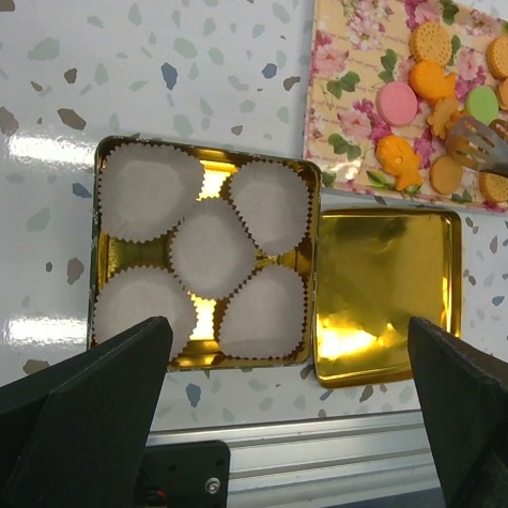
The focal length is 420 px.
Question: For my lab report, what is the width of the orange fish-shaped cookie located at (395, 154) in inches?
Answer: 1.3

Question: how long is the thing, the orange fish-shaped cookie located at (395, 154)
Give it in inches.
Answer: 2.4

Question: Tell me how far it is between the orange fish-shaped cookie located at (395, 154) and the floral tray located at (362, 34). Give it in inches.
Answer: 4.8

